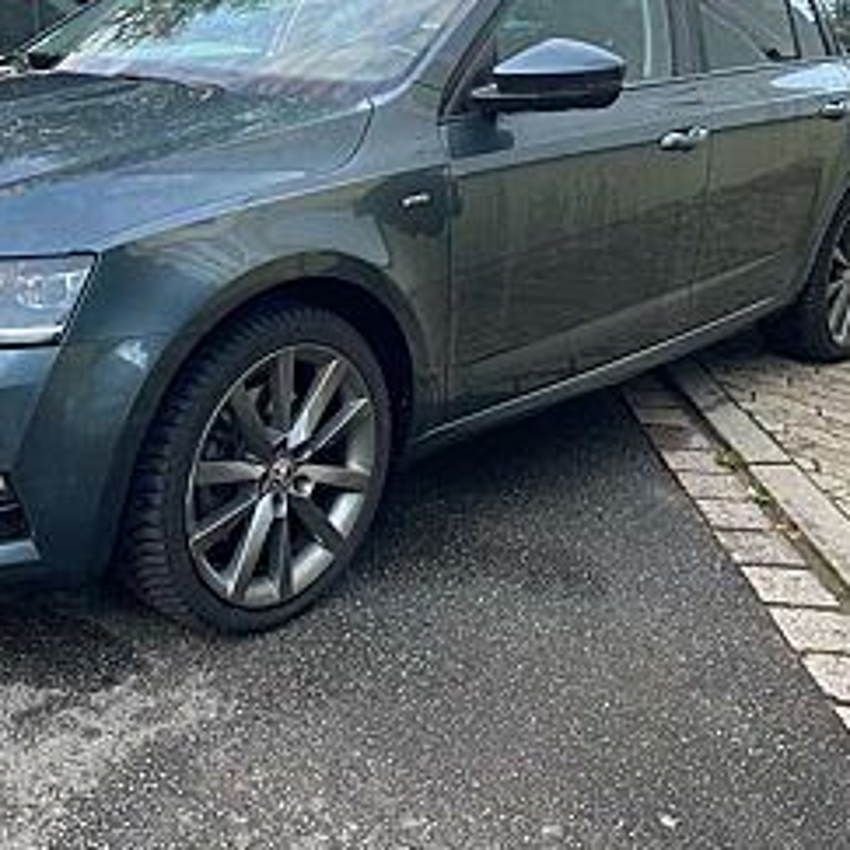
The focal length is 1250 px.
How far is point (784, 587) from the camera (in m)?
3.156
